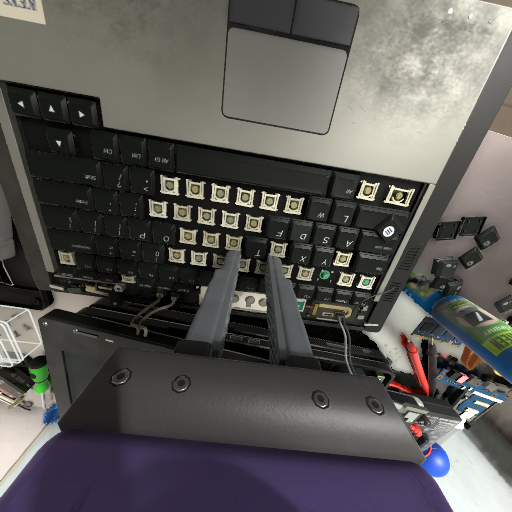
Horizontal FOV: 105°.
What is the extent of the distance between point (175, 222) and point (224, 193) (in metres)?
0.048

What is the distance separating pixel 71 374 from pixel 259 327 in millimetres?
185

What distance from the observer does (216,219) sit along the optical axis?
15.9 centimetres

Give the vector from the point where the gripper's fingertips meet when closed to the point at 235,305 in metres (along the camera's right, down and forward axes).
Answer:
(-0.018, 0.043, 0.022)

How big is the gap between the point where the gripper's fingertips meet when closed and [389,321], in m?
0.185

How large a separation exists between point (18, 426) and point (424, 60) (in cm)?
60.7

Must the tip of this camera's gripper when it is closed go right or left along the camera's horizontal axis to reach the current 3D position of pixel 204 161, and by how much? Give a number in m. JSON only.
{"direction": "left", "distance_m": 0.033}

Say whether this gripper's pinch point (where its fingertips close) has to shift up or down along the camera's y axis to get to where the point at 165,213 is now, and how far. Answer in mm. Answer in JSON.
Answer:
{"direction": "up", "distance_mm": 39}

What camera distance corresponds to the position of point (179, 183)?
5.83 inches

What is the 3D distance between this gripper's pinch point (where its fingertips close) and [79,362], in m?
0.180

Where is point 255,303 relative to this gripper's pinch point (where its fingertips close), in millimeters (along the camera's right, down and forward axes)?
(2, 41, 21)

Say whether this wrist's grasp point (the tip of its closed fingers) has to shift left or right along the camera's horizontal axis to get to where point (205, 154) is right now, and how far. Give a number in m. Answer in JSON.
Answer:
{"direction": "left", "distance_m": 0.032}

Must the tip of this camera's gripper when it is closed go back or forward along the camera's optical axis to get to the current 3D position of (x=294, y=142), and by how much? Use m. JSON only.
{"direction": "back", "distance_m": 0.036}

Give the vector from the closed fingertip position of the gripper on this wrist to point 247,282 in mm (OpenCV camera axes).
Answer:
(-5, 19, 6)

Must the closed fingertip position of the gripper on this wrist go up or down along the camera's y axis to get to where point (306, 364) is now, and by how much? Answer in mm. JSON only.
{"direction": "down", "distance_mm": 35}

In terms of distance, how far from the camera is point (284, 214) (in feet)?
0.514

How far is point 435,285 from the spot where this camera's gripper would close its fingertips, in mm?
197

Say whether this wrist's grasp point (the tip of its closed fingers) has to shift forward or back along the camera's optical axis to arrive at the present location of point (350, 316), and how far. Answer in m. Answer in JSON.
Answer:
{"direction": "forward", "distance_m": 0.027}

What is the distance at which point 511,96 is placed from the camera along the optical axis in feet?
2.298

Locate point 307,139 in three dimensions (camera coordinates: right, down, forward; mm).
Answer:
(35, -79, 132)
